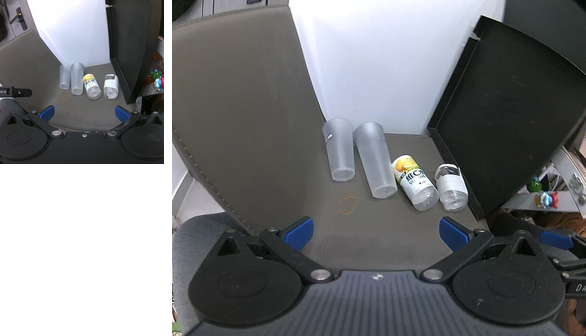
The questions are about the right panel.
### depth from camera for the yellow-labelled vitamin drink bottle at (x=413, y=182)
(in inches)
The range from the camera to the yellow-labelled vitamin drink bottle at (x=413, y=182) is 16.0 in.

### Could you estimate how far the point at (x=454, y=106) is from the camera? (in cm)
The estimated depth of the point at (x=454, y=106) from the camera is 50.5 cm.

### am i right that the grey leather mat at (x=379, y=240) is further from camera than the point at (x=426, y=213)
no

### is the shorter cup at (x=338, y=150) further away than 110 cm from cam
no

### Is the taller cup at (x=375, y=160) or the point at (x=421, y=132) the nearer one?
Out of the taller cup at (x=375, y=160) and the point at (x=421, y=132), closest to the camera is the taller cup at (x=375, y=160).

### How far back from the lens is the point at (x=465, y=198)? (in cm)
The point at (x=465, y=198) is at a depth of 39.5 cm.

